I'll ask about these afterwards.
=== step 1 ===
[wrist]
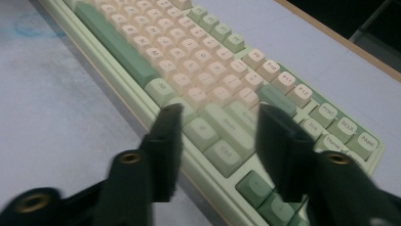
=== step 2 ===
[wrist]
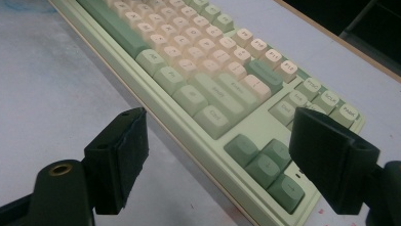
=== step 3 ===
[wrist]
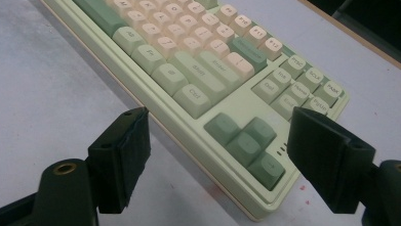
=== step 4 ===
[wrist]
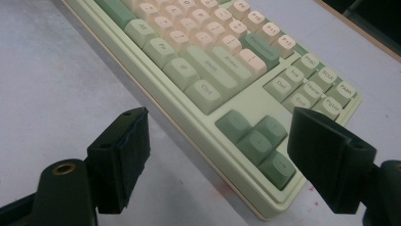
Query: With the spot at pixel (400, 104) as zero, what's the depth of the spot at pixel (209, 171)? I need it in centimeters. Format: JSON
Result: {"answer_cm": -13}
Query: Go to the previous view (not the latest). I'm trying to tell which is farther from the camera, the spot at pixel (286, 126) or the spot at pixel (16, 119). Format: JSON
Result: {"answer": "spot at pixel (286, 126)"}
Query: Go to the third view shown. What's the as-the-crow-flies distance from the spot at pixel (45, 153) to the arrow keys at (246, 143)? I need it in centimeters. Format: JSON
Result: {"answer_cm": 12}
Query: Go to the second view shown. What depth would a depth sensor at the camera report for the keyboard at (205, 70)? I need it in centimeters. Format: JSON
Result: {"answer_cm": 19}
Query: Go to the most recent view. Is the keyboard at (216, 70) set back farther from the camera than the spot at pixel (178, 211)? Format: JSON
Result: {"answer": true}
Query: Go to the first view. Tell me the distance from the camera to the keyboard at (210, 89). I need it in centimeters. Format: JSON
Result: {"answer_cm": 19}
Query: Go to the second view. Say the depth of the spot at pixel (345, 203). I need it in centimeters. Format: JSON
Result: {"answer_cm": 7}
